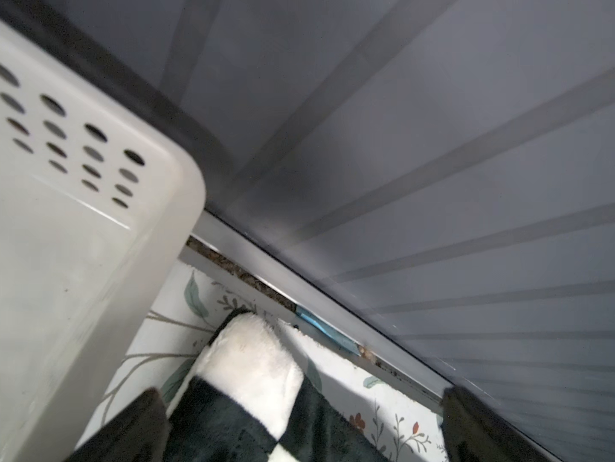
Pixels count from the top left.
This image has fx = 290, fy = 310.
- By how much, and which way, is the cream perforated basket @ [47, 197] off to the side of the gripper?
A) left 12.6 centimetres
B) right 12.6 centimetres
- A)
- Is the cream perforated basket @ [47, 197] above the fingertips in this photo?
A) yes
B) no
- A)
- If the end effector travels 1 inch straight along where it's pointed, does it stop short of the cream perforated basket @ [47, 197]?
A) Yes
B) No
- A)
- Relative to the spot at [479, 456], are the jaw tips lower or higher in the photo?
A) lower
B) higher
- B)
